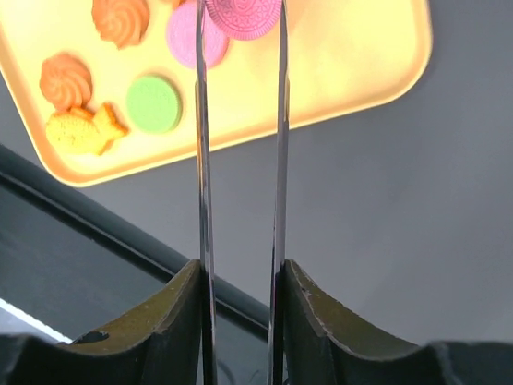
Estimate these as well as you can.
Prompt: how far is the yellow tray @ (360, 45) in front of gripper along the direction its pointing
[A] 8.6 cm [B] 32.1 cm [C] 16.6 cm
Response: [C] 16.6 cm

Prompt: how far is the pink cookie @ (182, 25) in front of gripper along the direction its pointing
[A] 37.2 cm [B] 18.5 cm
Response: [B] 18.5 cm

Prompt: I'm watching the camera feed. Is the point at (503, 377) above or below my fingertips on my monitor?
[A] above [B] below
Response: [B] below

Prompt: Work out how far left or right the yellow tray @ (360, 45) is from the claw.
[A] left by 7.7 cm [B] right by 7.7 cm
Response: [B] right by 7.7 cm

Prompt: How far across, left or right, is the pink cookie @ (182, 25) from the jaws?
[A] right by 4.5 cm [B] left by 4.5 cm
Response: [B] left by 4.5 cm

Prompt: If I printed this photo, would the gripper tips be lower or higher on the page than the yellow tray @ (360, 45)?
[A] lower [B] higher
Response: [A] lower

